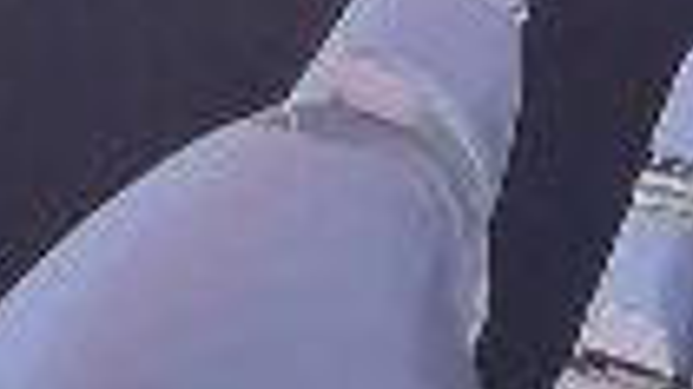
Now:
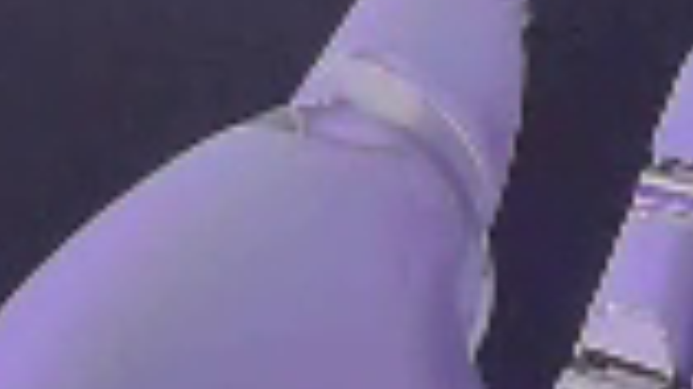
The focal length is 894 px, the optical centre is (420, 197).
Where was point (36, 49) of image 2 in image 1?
[80, 45]
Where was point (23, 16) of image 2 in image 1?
[67, 12]
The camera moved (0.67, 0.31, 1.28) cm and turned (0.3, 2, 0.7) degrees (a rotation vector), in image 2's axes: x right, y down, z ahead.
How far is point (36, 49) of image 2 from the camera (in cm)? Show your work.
Match in image 1: (80, 45)
Lens distortion: too large to triangulate
Depth by eye ≈ 86.6 cm
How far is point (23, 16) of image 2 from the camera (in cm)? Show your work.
Match in image 1: (67, 12)
Lens distortion: too large to triangulate
Depth by eye ≈ 88.2 cm
